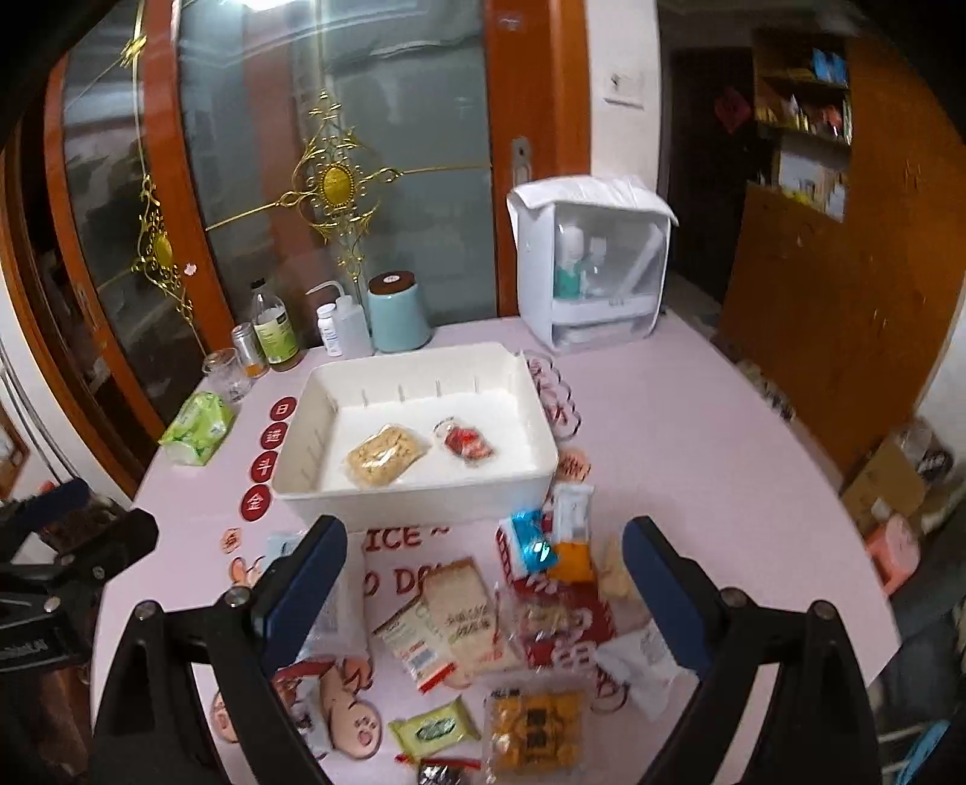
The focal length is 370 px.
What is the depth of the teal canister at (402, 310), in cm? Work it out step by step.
True size ≈ 10.1 cm
Edges: (369, 316), (423, 307)
Apparent size = √((423 − 369)² + (316 − 307)²) = 55 px
Depth = focal length × true size ÷ apparent size = 370 × 10.1 ÷ 55 = 67.9 cm
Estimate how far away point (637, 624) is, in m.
0.31
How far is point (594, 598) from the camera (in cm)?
33.7
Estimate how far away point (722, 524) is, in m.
0.38
